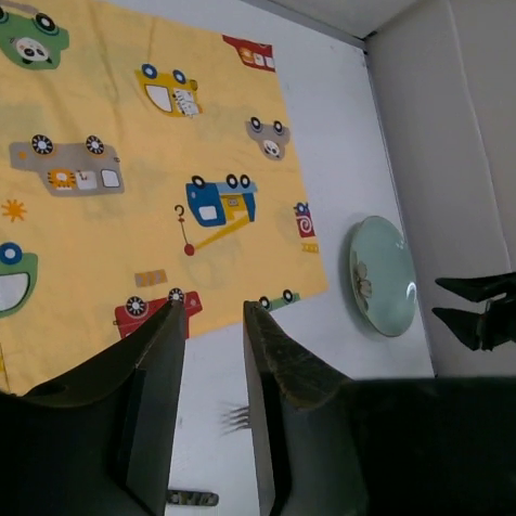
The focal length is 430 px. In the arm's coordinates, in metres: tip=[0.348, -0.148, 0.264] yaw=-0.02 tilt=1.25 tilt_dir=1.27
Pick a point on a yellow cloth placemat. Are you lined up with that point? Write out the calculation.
Yellow cloth placemat: at (123, 137)
Where the gripper would land, going straight down: (20, 344)
Gap right in the image ≈ 0.073 m
Gap up in the image ≈ 0.210 m
Image right, in the arm's axes = (cos(yaw), sin(yaw)) = (cos(-0.02), sin(-0.02)) = (1.000, -0.020)
Image up, in the arm's axes = (-sin(yaw), cos(yaw)) = (0.020, 1.000)
Move = gap right × image right + gap up × image up = 0.073 × (1.000, -0.020) + 0.210 × (0.020, 1.000) = (0.077, 0.209) m
New position = tip + move = (0.348, -0.148) + (0.077, 0.209) = (0.425, 0.061) m
Length of the move = √(0.077² + 0.209²) = 0.223 m
Lined up (within 0.02 m)? 0.223 ≥ 0.02, so no
